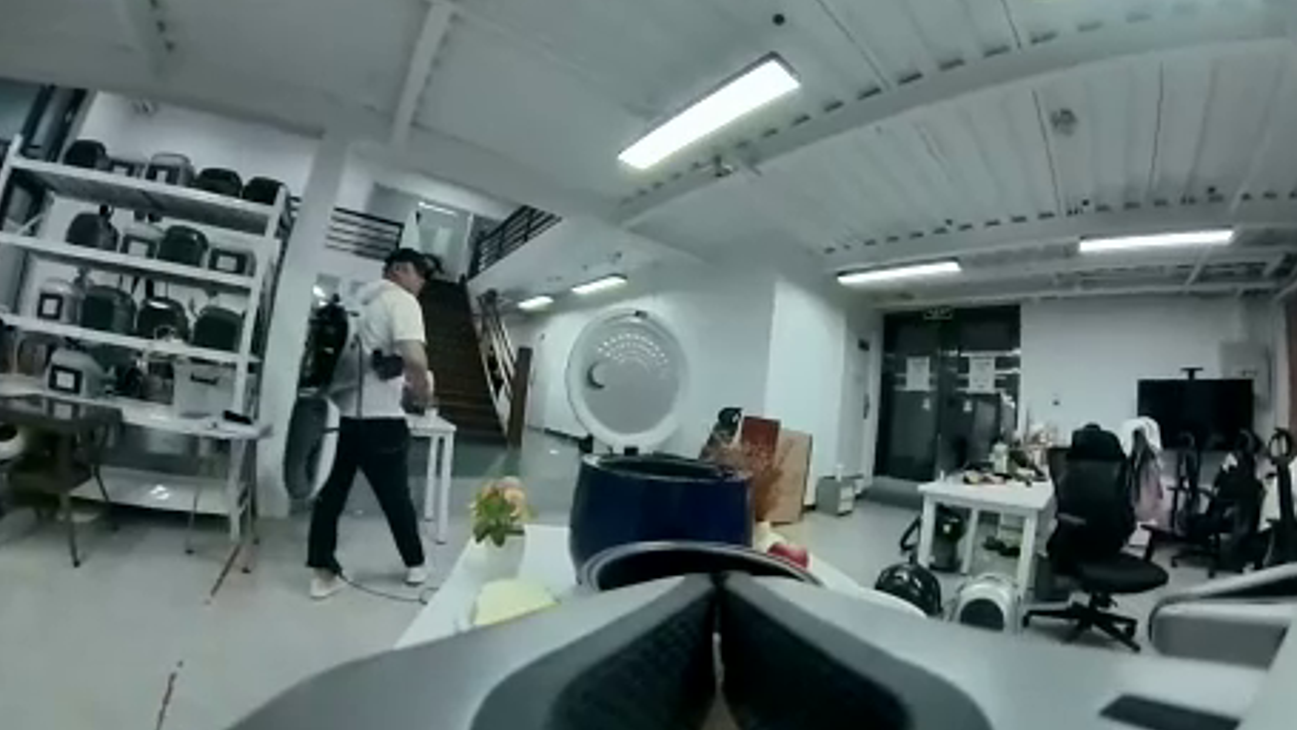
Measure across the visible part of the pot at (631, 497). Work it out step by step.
Actual span ≈ 25.4 cm
Opposite edges: (572, 513), (749, 504)
Span in pixels = √((749 − 572)² + (513 − 504)²) = 177 px
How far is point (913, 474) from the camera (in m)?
4.94
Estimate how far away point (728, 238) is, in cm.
441.2
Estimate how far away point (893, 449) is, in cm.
516.7
